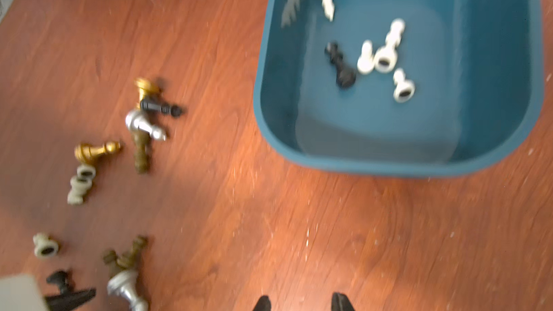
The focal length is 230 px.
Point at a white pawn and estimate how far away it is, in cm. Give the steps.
Position in the image: (387, 53)
Opposite edges: (382, 72), (395, 19)
Span in pixels = √((395 − 382)² + (72 − 19)²) = 55 px
Real span ≈ 4.6 cm
Distance = focal length × real span ÷ span in pixels = 230 × 4.6 ÷ 55 = 19.2 cm
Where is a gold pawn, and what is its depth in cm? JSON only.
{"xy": [87, 153], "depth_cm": 24.6}
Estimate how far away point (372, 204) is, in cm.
18.6
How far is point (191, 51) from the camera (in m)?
0.26
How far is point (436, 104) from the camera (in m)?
0.19
